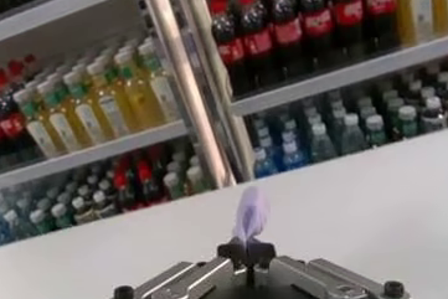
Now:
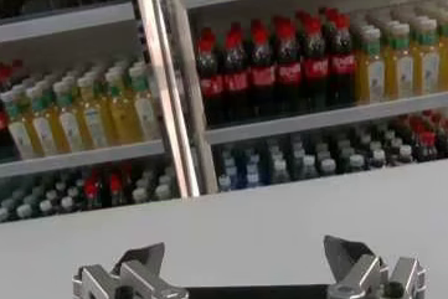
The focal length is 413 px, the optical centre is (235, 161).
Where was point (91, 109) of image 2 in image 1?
[106, 97]
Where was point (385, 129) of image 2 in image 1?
[437, 71]
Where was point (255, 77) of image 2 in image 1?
[278, 34]
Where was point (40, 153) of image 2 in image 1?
[63, 150]
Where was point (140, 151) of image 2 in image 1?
[165, 135]
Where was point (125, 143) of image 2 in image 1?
[148, 128]
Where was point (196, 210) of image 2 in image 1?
[218, 208]
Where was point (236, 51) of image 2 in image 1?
[253, 7]
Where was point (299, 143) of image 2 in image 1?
[338, 101]
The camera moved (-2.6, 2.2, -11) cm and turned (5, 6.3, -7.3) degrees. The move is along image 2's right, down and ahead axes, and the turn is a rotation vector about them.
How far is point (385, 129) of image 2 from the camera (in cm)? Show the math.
Same point in image 1: (437, 71)
Lens distortion: small
Corrected for the turn = (437, 71) rotated by (-5, -6.3, 7.3) degrees = (388, 133)
Shift in y = 133 - 129 = 4 px, too small to triangulate
Depth by eye ≈ 131.3 cm
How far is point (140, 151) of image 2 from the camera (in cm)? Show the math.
Same point in image 1: (165, 135)
Lens distortion: small
Corrected for the turn = (165, 135) rotated by (-5, -6.3, 7.3) degrees = (119, 159)
Shift in x = 119 - 140 = -21 px
Pixels from centre = 119 - 235 = -116 px
Depth = (focal length * move right - pixels from centre * move ahead) / shift = (413 * (-2.6) - (-116) * (-11)) / (-21) = (-1073.8 - 1276) / (-21) = -2349.8 / (-21) = 111.9 cm
